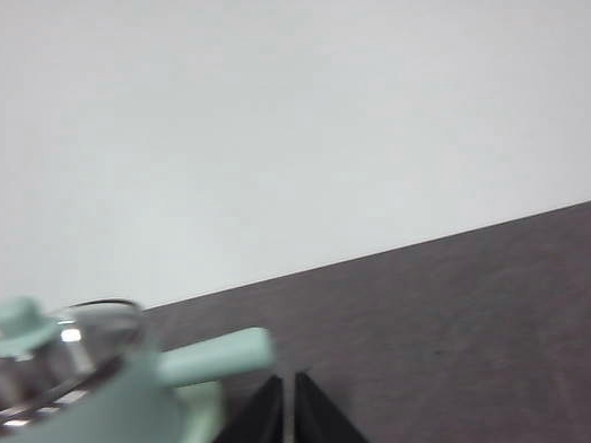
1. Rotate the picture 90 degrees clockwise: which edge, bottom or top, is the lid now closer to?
top
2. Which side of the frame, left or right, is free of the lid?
right
